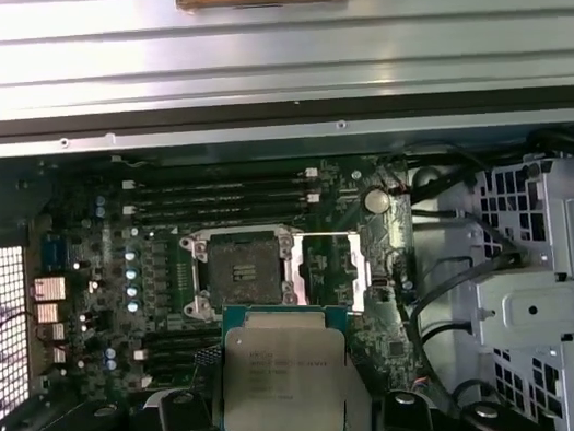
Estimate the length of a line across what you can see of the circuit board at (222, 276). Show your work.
True size ≈ 28.0 cm
Endpoints: (66, 281), (409, 272)
Size in the image = sqrt((409 - 66)^2 + (281 - 272)^2) = 343 px
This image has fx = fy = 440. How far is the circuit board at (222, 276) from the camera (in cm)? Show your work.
Depth = focal length * true size / size in the image = 440 * 28.0 / 343 = 35.9 cm
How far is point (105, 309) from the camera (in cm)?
35.6
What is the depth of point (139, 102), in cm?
38.8
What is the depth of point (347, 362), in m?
0.148
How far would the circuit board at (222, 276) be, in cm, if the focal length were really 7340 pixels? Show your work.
Depth = focal length * true size / size in the image = 7340 * 28.0 / 343 = 599.2 cm
